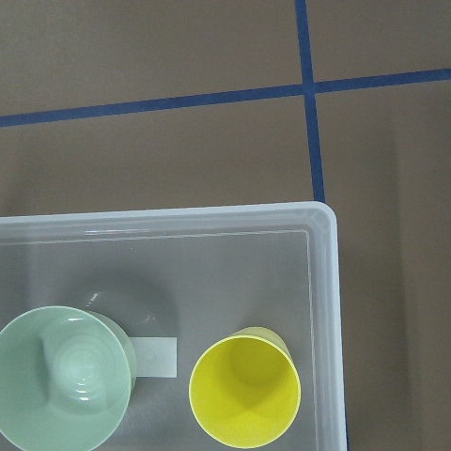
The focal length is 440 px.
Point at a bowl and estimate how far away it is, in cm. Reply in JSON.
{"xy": [59, 377], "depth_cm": 37.8}
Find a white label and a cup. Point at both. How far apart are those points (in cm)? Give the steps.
White label: pixel (156, 357), depth ≈ 38.4 cm
Cup: pixel (244, 389), depth ≈ 36.5 cm
Gap across the image ≈ 8.2 cm
Depth gap = 38.4 - 36.5 = 1.9 cm
Distance = √(gap across the image² + depth gap²) = √(8.2² + 1.9²) = 8.4 cm
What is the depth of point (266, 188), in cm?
38.7
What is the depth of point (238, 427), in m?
0.318
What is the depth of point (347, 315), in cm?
38.2
